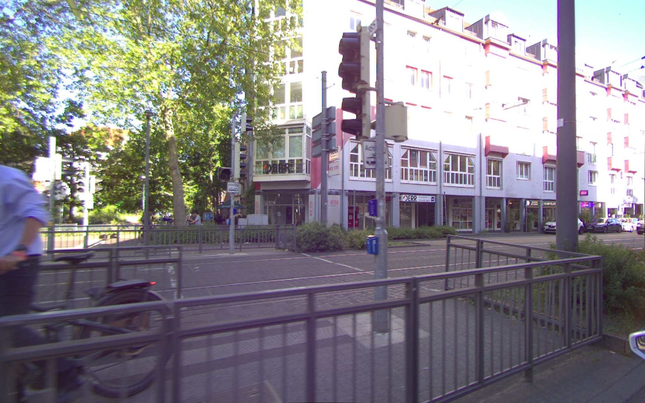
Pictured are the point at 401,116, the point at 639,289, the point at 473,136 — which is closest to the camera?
the point at 401,116

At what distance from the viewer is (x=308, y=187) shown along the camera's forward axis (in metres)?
21.0

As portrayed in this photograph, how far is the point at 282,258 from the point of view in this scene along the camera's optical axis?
960 cm

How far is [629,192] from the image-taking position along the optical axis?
135ft

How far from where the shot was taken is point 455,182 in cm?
2689

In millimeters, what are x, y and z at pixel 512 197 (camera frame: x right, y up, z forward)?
(19210, 649, 33821)

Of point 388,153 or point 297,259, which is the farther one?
point 297,259

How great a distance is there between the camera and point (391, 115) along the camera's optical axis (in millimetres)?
4018

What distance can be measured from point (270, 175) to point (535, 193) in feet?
86.0

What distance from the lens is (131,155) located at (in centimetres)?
2708

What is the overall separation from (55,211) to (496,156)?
32097 millimetres

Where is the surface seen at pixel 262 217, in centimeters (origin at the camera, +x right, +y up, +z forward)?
(-362, -74, 1915)

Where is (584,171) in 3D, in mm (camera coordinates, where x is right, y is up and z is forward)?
(28512, 3474, 36313)

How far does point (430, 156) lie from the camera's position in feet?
84.6

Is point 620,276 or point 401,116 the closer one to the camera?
point 401,116

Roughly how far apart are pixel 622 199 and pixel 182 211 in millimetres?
49502

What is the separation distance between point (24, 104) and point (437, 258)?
20.6 meters

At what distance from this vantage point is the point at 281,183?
71.1 feet

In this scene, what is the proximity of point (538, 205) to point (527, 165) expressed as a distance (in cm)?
397

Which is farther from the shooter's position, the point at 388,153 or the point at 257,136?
the point at 257,136

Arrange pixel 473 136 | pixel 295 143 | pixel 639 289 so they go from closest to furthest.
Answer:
pixel 639 289
pixel 295 143
pixel 473 136

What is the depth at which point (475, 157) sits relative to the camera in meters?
28.0

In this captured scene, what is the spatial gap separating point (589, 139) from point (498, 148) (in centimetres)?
1651
